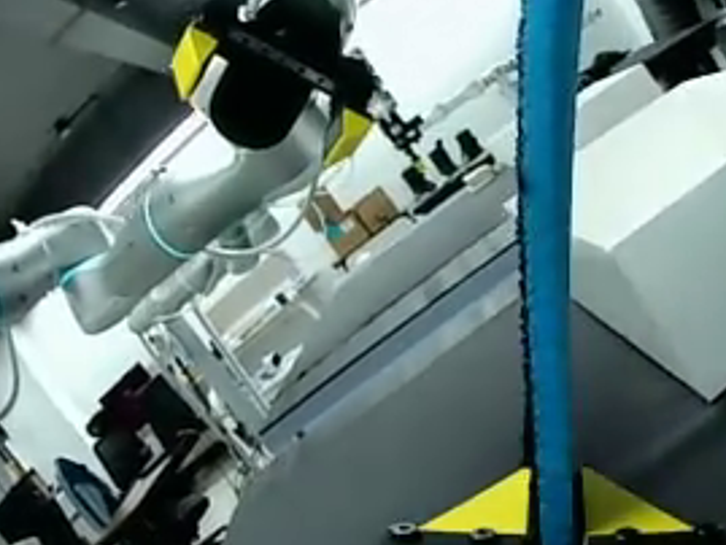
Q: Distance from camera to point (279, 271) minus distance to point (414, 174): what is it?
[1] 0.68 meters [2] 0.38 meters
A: [1]
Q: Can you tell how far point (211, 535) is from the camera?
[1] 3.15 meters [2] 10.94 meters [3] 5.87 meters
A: [1]
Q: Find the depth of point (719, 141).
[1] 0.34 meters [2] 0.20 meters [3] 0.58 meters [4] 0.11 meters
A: [1]
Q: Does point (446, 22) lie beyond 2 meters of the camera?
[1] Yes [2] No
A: [1]
